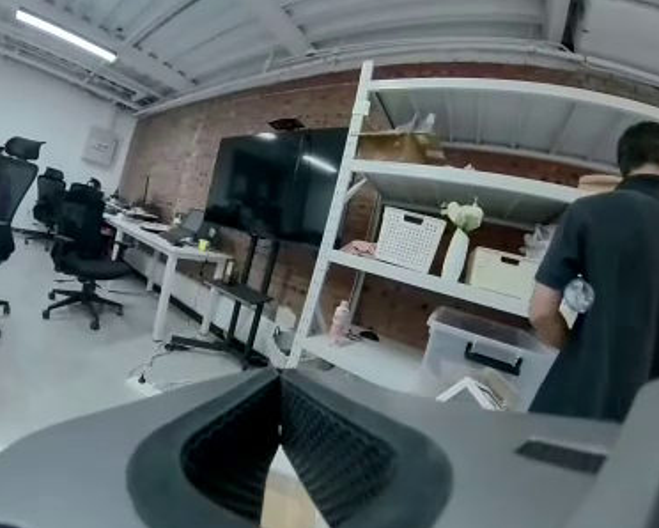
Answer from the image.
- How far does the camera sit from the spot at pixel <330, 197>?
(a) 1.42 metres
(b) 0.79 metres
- (a) 1.42 metres
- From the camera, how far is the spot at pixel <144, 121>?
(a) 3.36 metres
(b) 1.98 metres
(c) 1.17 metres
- (a) 3.36 metres
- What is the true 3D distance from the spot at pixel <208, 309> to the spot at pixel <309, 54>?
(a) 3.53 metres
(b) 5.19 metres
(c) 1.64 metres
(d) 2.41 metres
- (d) 2.41 metres
